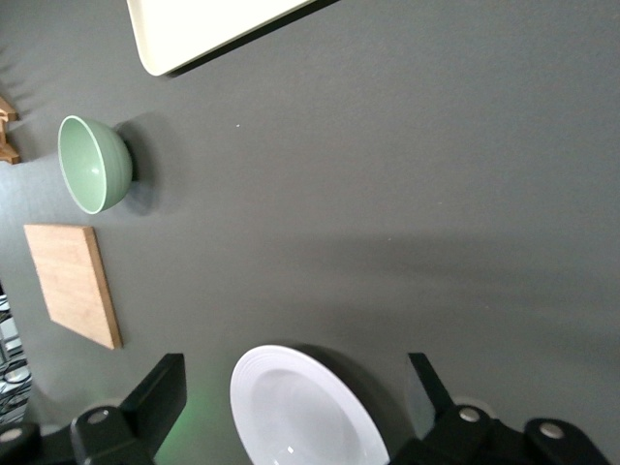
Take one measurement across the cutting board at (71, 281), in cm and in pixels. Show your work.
True span ~ 24.3 cm
Edge pixels: (58, 225), (85, 337)
Apparent span = sqrt((85 - 58)**2 + (337 - 225)**2) = 115 px
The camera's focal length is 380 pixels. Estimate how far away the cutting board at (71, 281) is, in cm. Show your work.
Distance from the camera = focal length * true span / apparent span = 380 * 24.3 / 115 = 80.3 cm
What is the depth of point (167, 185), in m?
0.50
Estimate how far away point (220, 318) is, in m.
0.50
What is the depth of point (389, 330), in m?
0.34
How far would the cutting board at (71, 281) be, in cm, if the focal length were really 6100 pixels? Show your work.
Distance from the camera = focal length * true span / apparent span = 6100 * 24.3 / 115 = 1289.0 cm
